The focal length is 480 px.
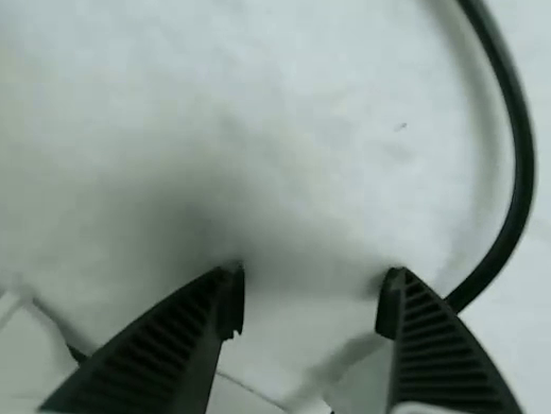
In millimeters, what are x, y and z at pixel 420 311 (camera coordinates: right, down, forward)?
(34, 24, 113)

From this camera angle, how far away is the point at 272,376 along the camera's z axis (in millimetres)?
189

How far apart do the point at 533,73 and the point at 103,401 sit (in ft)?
0.38

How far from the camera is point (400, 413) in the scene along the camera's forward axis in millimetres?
80

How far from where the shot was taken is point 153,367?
0.09 meters

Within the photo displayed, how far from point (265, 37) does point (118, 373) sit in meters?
0.08

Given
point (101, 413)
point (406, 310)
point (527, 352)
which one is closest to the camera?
point (101, 413)

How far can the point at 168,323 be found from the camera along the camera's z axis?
10.1cm

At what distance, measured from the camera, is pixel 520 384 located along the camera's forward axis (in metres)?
0.18

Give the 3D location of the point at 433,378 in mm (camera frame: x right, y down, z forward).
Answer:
(30, 33, 93)

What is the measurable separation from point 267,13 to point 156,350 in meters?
0.08

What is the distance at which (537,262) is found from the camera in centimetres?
15.1

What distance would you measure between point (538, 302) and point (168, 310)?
0.12 meters

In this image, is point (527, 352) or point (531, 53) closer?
point (531, 53)

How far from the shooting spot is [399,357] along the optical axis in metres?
0.10

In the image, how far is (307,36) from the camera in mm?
116

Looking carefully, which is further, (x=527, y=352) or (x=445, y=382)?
(x=527, y=352)
